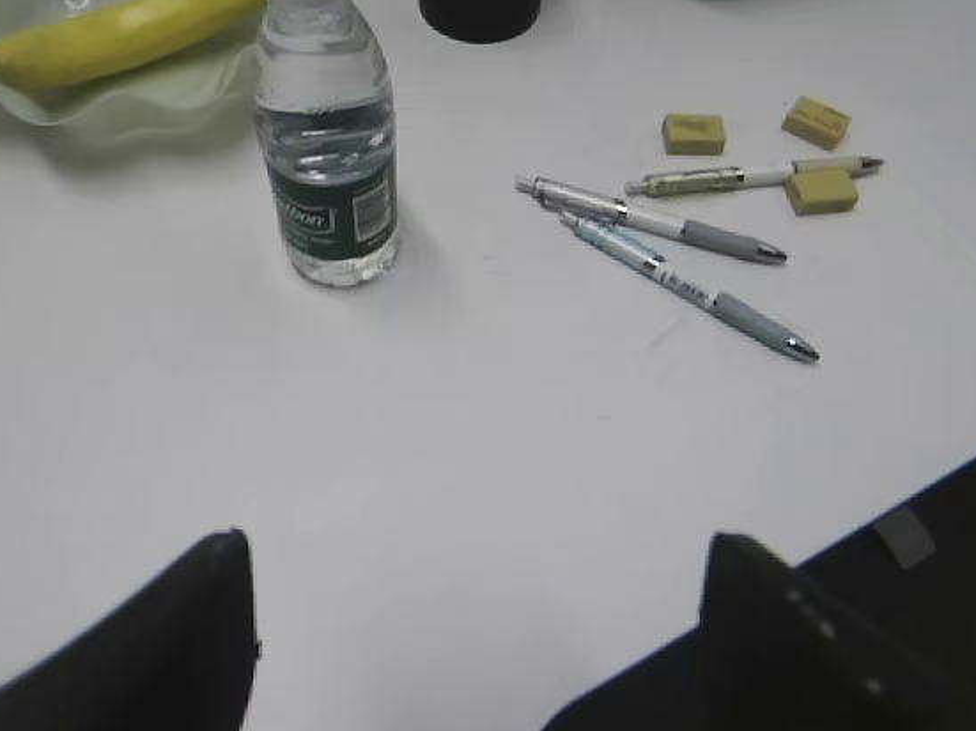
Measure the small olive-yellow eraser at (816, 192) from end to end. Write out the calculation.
True size ≈ 3.6 cm
Edges: (787, 195), (856, 188)
Size in the image = √((856 − 787)² + (195 − 188)²) = 69 px
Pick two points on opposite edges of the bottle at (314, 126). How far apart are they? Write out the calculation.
True size ≈ 5.6 cm
Edges: (258, 129), (394, 124)
Size in the image = √((394 − 258)² + (129 − 124)²) = 136 px
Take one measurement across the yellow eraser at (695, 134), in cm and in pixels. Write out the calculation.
True size ≈ 3.5 cm
Edges: (662, 133), (724, 136)
Size in the image = √((724 − 662)² + (136 − 133)²) = 62 px
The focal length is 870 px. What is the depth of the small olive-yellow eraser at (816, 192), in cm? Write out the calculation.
Distance from the camera = focal length × true size ÷ size in the image = 870 × 3.6 ÷ 69 = 45.4 cm
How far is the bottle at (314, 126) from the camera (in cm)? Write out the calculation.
Distance from the camera = focal length × true size ÷ size in the image = 870 × 5.6 ÷ 136 = 35.8 cm
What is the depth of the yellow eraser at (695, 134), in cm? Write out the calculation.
Distance from the camera = focal length × true size ÷ size in the image = 870 × 3.5 ÷ 62 = 49.1 cm
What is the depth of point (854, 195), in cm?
47.7
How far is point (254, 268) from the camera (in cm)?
44.8
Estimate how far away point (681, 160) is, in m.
0.502
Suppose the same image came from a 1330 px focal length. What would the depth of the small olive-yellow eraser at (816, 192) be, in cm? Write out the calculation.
Distance from the camera = focal length × true size ÷ size in the image = 1330 × 3.6 ÷ 69 = 69.4 cm
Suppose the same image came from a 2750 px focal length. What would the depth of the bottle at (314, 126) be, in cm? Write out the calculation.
Distance from the camera = focal length × true size ÷ size in the image = 2750 × 5.6 ÷ 136 = 113.2 cm
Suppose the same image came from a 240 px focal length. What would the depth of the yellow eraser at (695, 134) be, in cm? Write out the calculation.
Distance from the camera = focal length × true size ÷ size in the image = 240 × 3.5 ÷ 62 = 13.5 cm
